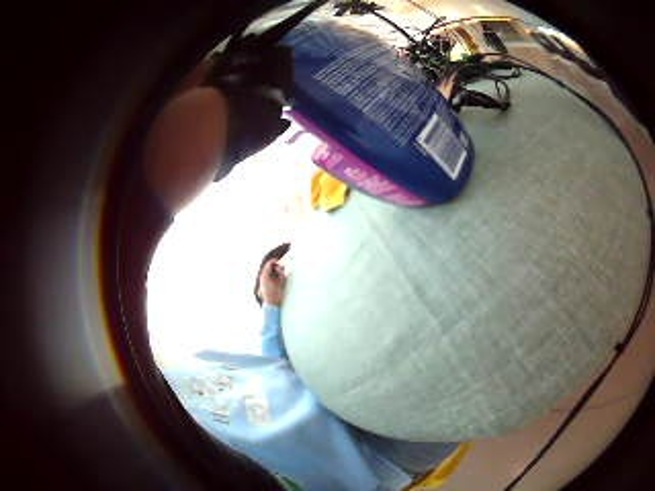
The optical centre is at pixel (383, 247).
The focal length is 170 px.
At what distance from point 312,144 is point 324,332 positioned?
1605 millimetres

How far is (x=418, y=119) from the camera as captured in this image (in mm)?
79

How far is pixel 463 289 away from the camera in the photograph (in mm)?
99

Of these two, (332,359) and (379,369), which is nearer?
(379,369)

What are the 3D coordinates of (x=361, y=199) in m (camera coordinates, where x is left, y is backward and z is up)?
(0.036, -0.257, 0.076)

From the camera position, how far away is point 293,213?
1391mm

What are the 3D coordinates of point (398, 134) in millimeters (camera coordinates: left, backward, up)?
(-8, -80, 64)

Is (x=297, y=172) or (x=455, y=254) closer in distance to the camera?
(x=455, y=254)

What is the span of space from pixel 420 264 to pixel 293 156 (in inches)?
65.10

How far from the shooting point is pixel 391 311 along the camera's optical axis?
130 mm

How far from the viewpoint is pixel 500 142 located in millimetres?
109

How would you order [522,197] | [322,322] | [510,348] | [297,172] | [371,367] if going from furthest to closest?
[297,172] → [322,322] → [371,367] → [522,197] → [510,348]

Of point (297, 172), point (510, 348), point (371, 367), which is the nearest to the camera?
point (510, 348)

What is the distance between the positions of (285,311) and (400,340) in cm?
35.0

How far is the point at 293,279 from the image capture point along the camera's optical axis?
1.208 ft

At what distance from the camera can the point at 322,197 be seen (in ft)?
1.188

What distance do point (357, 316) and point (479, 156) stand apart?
193 millimetres

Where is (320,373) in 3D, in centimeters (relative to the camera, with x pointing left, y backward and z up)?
(8.0, -16.1, -15.7)

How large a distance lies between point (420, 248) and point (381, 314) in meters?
0.065

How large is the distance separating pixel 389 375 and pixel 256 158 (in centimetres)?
180.5

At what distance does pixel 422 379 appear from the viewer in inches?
3.41

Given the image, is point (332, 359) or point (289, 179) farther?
point (289, 179)

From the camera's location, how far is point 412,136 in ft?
0.272
